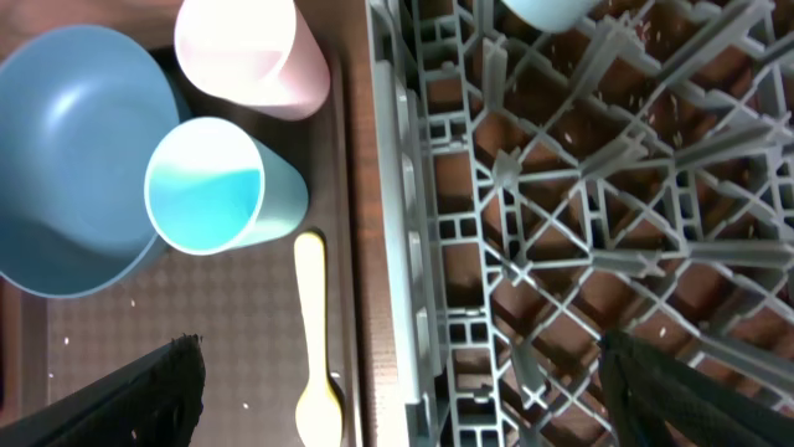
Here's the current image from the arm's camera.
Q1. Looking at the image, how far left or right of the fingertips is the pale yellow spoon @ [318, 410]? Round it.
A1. left: 5 cm

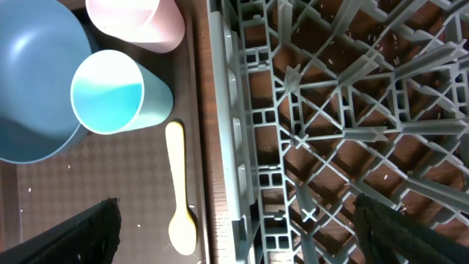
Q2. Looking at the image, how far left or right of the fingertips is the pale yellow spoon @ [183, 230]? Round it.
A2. left: 6 cm

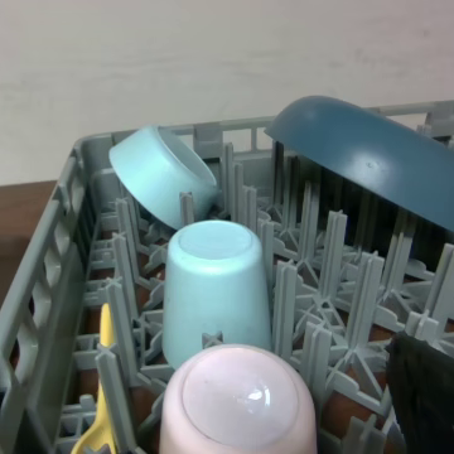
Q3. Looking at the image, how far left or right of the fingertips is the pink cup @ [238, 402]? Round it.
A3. right: 2 cm

